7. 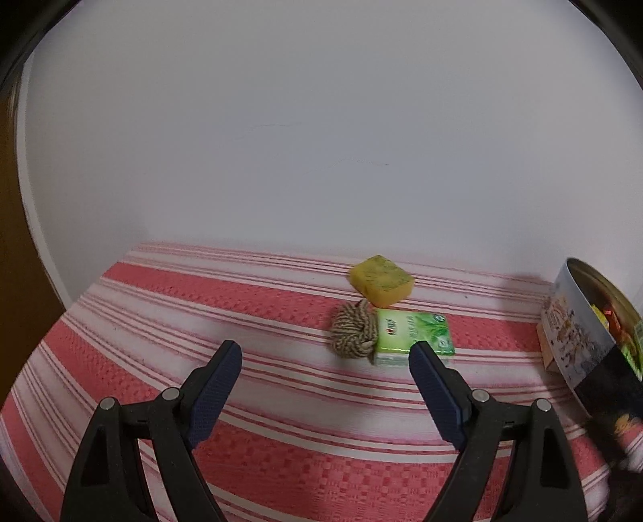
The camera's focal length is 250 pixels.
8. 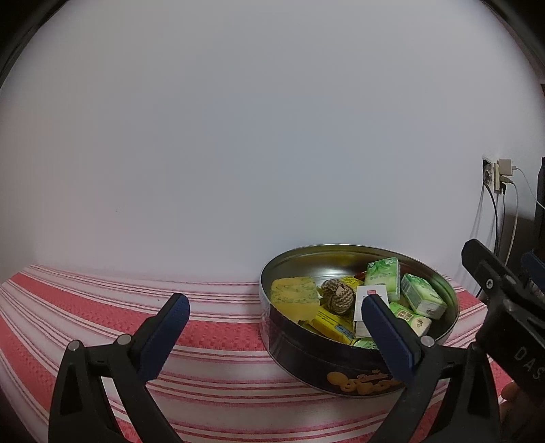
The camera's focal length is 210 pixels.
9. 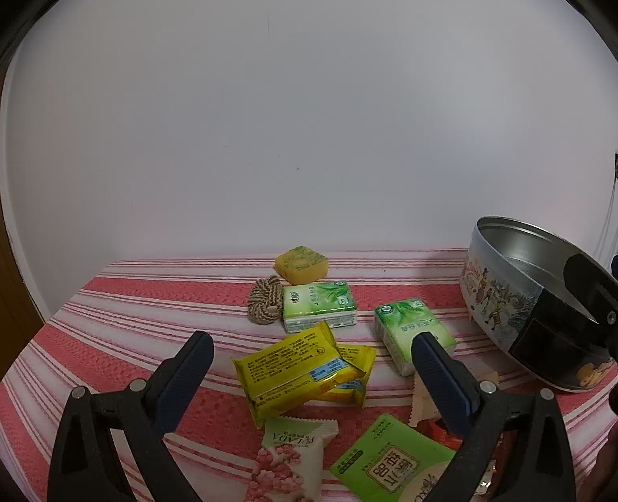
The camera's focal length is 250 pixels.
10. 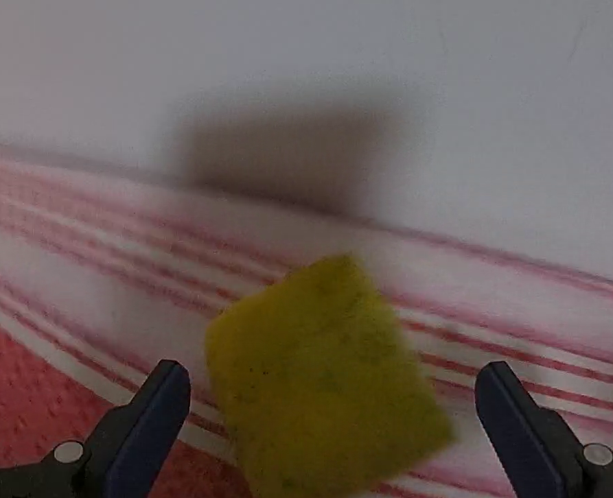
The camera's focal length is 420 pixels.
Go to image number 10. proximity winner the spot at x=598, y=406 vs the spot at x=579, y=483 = The spot at x=579, y=483
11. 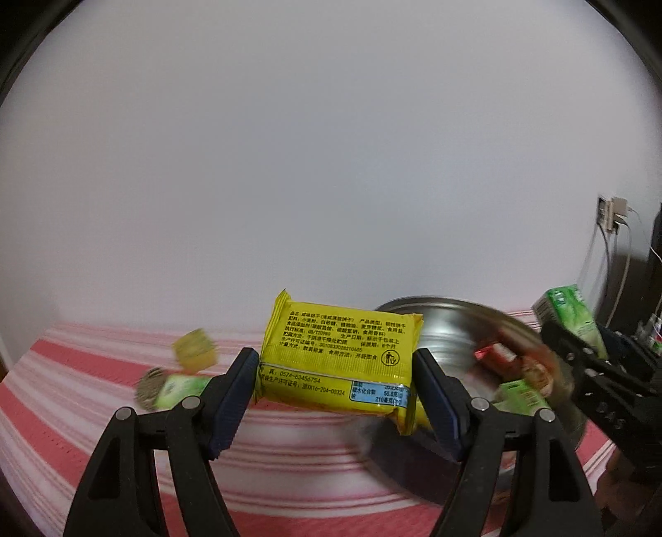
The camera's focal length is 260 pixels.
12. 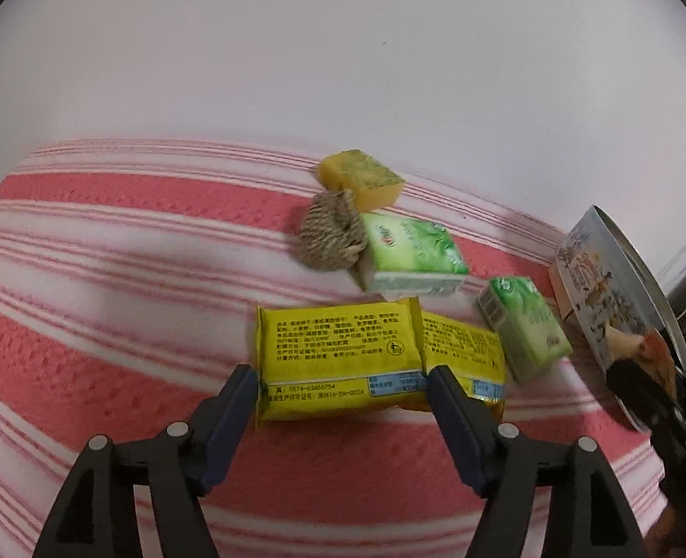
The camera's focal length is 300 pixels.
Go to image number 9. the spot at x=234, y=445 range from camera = 12.3 cm
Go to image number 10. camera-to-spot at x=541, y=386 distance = 16.0 cm
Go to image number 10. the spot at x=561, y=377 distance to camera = 16.0 cm
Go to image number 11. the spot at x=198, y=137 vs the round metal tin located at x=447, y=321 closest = The spot at x=198, y=137
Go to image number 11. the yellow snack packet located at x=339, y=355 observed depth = 10.7 cm
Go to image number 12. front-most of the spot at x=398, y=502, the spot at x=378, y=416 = The spot at x=398, y=502
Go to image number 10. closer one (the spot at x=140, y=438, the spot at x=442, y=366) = The spot at x=140, y=438
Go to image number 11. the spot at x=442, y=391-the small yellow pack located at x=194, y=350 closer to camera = The spot at x=442, y=391
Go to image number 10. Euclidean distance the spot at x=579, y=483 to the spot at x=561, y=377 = 12.2 cm
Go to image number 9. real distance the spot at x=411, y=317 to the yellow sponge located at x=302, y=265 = 16.1 cm
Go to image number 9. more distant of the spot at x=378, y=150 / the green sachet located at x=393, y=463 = The spot at x=378, y=150
